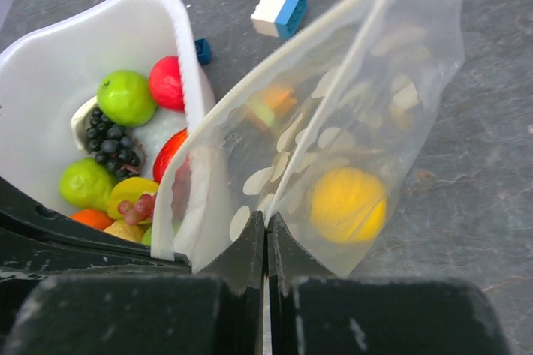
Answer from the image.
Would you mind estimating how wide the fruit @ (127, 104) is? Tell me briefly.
From the image, the width of the fruit @ (127, 104) is estimated at 70 mm.

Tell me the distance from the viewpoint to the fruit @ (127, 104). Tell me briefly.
The fruit @ (127, 104) lies at roughly 442 mm from the camera.

